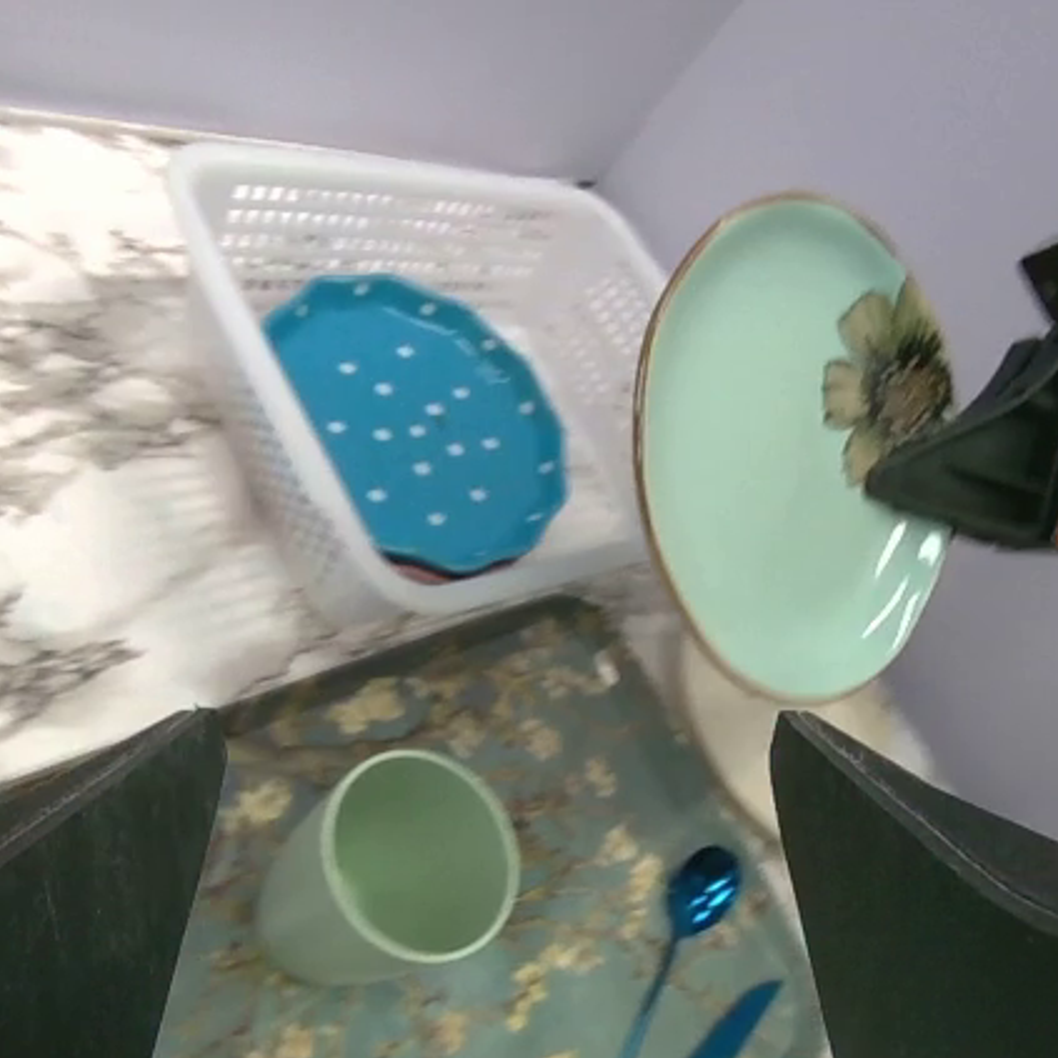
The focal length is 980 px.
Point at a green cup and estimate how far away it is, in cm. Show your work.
Location: (393, 881)
Endpoints: (261, 896), (511, 834)
Size in the image = sqrt((511 - 261)^2 + (896 - 834)^2) = 258 px
True size: about 10.3 cm
Depth = focal length * true size / size in the image = 980 * 10.3 / 258 = 39.1 cm
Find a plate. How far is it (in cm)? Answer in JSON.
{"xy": [794, 361], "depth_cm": 40.5}
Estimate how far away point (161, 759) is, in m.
0.128
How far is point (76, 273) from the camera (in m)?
0.524
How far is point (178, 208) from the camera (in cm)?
44.5
